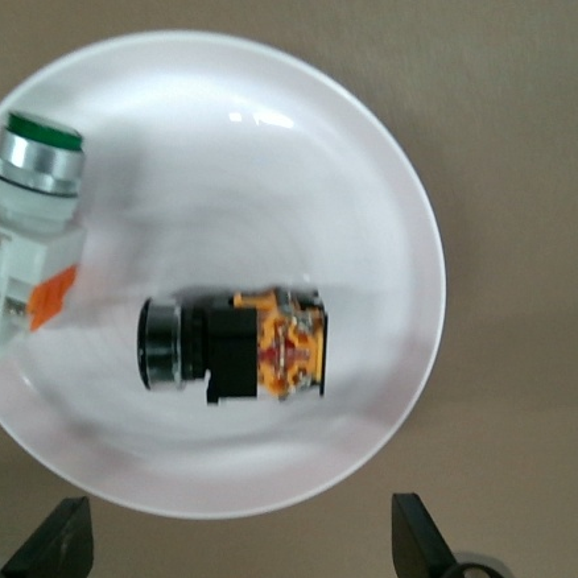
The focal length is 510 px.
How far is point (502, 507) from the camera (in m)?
0.24
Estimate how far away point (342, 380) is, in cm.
21.0
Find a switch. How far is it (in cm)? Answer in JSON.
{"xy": [239, 347], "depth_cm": 18.0}
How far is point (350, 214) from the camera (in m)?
0.19
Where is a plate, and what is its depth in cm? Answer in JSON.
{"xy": [378, 198], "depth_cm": 18.3}
